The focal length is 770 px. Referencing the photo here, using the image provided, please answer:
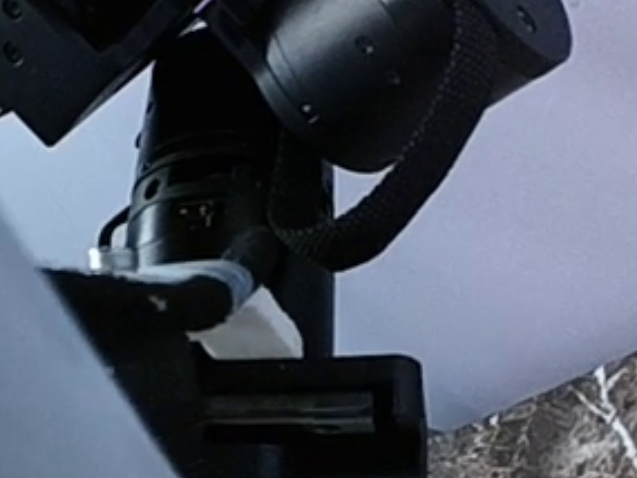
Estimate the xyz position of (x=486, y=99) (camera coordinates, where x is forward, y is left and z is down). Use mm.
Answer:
(151, -34, -28)

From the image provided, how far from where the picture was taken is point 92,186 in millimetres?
572

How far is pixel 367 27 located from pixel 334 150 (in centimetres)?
3.3

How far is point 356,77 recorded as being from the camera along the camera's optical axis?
0.16 metres

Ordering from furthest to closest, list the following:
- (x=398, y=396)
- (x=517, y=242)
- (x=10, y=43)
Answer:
(x=517, y=242) > (x=10, y=43) > (x=398, y=396)

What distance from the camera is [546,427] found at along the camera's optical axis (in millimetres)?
493

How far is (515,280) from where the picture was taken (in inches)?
21.33

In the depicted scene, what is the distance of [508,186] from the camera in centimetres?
50.9

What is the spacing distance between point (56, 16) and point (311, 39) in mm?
63

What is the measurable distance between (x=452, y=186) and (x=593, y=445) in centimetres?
19.4

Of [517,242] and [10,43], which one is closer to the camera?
[10,43]

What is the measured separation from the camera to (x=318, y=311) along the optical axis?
0.18 meters

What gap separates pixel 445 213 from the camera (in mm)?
529

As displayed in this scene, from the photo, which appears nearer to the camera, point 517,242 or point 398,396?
point 398,396

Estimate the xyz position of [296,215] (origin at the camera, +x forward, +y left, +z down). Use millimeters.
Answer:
(188, 5, -6)

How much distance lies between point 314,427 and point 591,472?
341 millimetres

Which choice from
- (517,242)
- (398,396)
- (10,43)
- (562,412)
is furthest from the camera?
(517,242)

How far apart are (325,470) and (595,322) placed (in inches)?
17.05

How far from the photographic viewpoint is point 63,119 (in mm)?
188

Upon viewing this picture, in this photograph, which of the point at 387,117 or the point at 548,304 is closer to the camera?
the point at 387,117

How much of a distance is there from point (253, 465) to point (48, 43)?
111mm

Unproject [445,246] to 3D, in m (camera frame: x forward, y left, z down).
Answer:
(0.542, -0.091, 0.005)

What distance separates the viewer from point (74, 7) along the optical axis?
0.17m
